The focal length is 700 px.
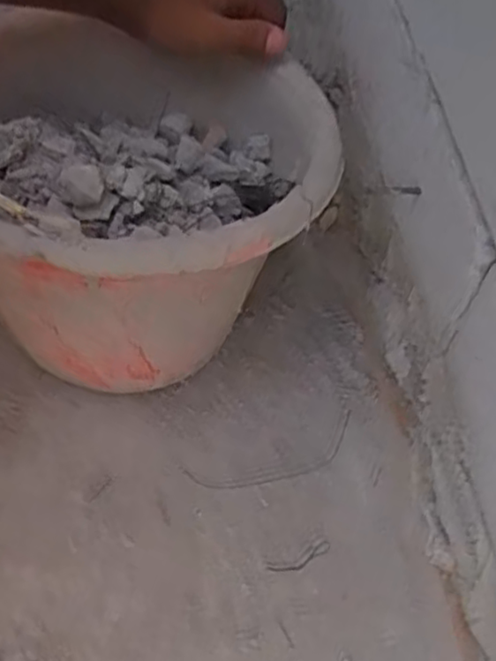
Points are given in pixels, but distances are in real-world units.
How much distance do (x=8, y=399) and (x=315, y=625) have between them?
300mm

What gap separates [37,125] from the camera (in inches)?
19.54

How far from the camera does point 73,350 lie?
0.501m

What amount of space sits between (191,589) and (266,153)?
0.327 meters

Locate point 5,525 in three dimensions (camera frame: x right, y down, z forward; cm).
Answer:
(-18.1, 14.5, 49.6)

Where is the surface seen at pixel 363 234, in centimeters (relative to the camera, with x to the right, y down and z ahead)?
(9.6, -7.9, 60.5)

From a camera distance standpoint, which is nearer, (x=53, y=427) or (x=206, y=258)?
(x=206, y=258)

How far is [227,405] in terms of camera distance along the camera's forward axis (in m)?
0.580

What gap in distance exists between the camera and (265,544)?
19.83 inches

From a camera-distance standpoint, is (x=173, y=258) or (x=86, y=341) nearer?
(x=173, y=258)

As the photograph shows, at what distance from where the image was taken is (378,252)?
57.8 centimetres

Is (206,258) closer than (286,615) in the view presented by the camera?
Yes

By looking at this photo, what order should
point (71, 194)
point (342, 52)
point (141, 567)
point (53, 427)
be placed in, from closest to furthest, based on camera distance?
point (71, 194) → point (141, 567) → point (53, 427) → point (342, 52)

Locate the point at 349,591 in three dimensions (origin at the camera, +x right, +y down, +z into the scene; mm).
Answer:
(73, 188, 487)

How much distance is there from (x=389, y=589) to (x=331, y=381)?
0.177 metres

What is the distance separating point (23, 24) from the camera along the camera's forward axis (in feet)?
1.825

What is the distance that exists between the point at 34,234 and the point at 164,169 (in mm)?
146

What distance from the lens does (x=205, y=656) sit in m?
0.453

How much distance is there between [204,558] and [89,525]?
0.090 m

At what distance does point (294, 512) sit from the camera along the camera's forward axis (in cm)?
52.4

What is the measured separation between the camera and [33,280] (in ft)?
1.413

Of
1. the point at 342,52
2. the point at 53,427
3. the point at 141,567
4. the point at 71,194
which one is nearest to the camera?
the point at 71,194

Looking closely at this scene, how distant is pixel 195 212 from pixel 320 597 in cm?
28.3
